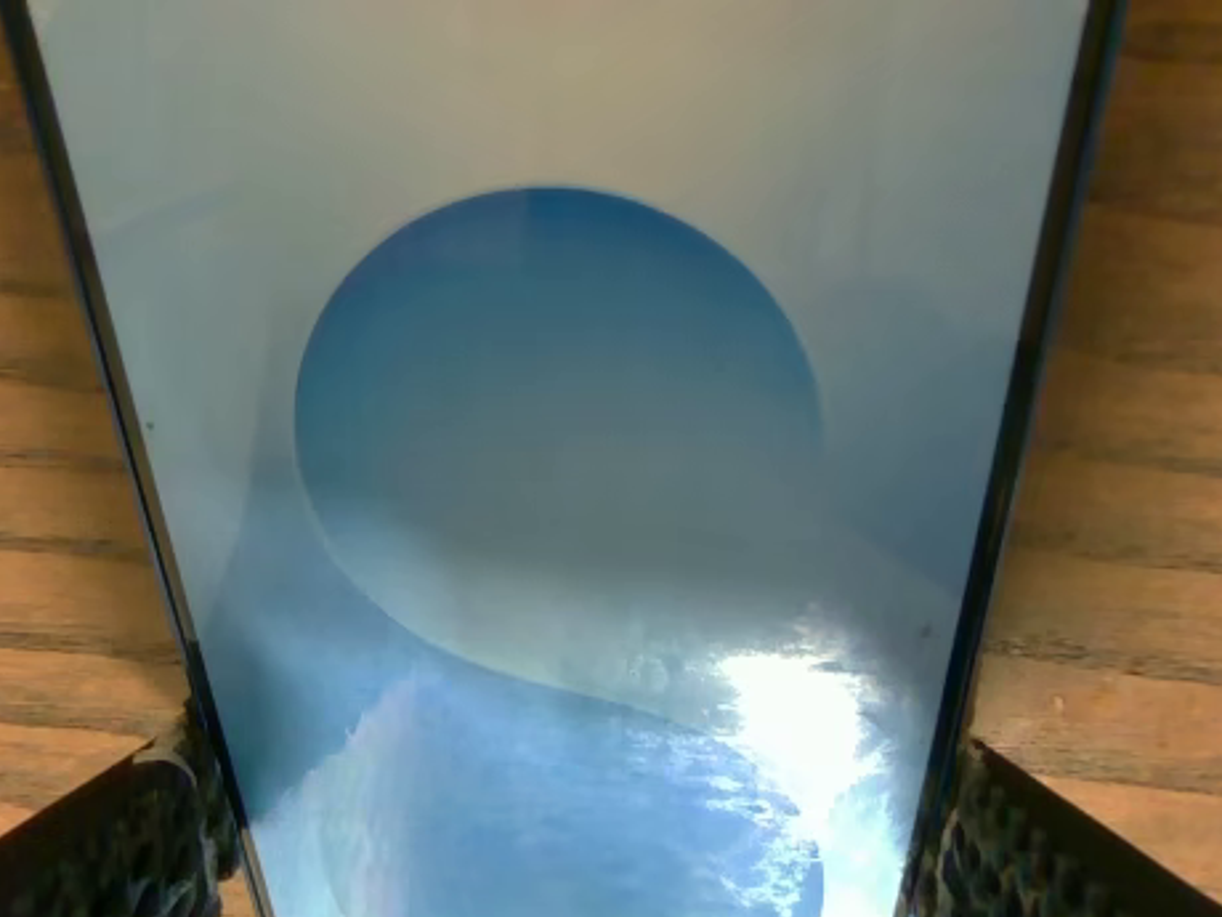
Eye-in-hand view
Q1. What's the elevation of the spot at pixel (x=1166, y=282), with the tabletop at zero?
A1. Its height is 0.0 centimetres.

